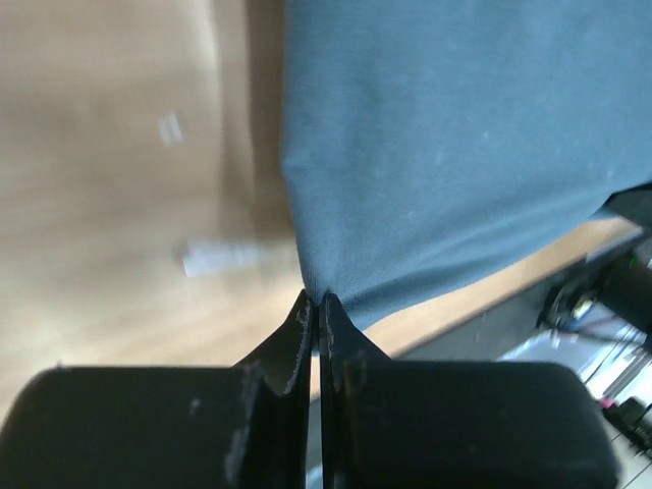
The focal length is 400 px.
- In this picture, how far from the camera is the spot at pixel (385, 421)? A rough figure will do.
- Roughly 3 centimetres from the viewpoint.
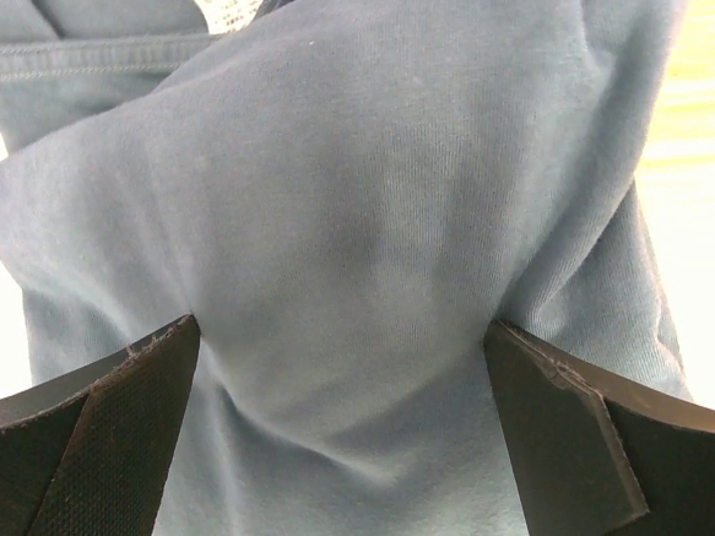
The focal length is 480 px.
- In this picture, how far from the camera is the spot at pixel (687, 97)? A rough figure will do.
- Roughly 13 centimetres from the viewpoint.
